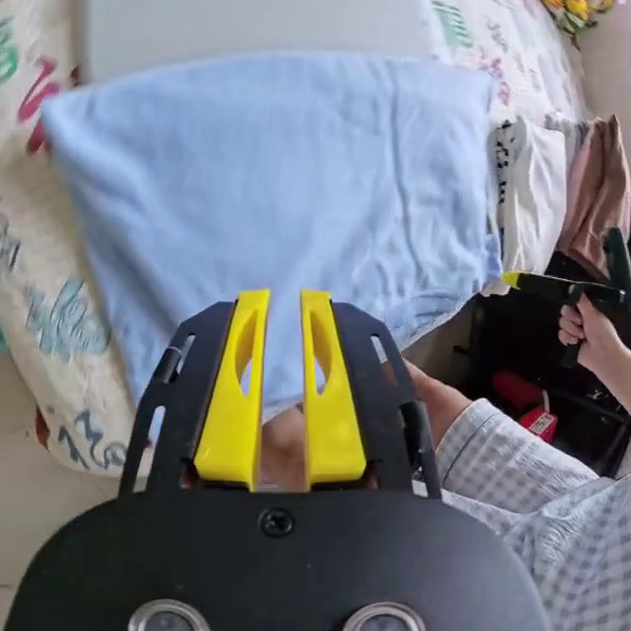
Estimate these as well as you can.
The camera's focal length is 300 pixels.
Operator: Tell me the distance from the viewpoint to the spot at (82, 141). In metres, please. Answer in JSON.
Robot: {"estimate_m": 0.145}
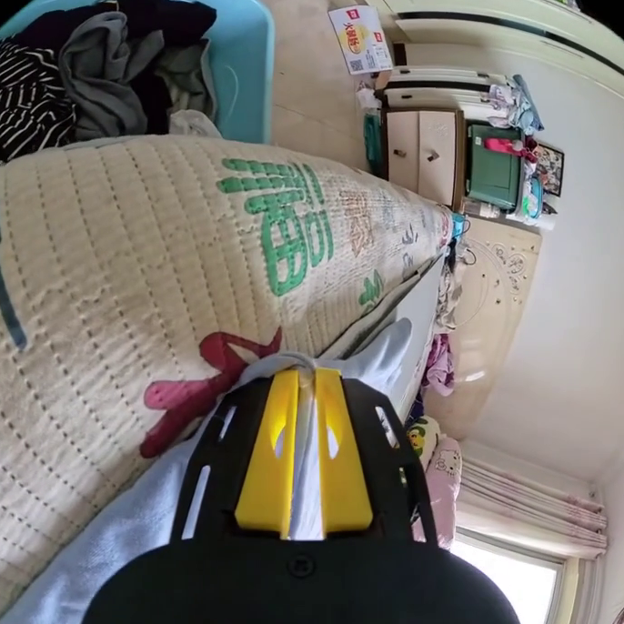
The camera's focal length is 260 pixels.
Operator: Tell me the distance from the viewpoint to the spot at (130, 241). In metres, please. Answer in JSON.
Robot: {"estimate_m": 0.078}
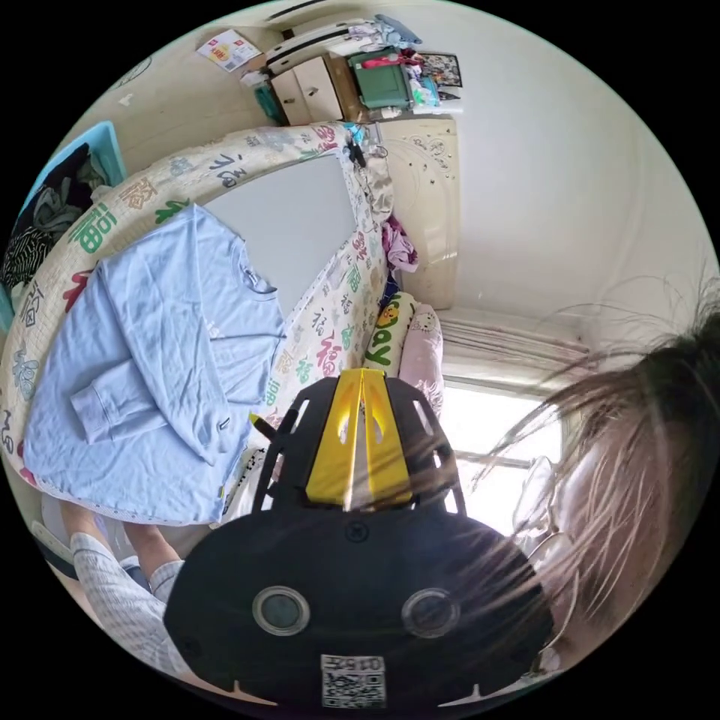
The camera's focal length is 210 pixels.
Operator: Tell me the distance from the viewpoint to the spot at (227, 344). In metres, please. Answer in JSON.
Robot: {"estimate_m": 0.475}
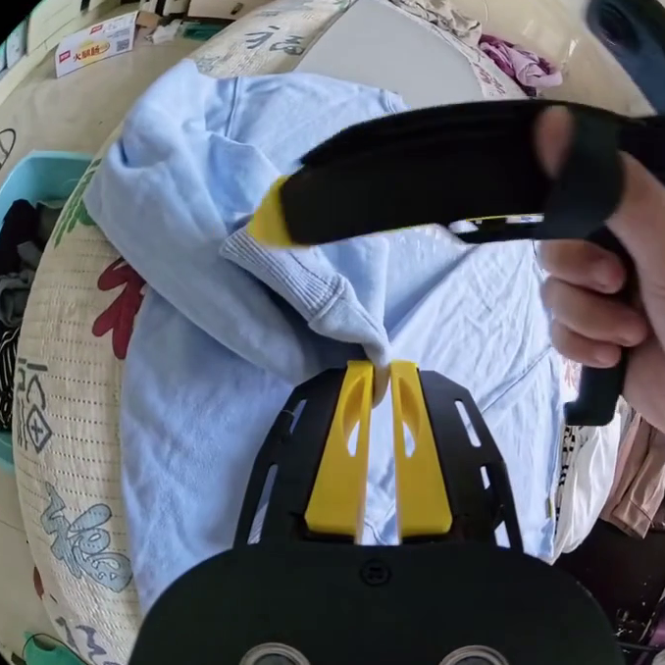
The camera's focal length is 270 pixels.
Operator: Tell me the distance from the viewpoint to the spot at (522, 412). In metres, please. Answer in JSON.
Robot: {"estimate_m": 0.295}
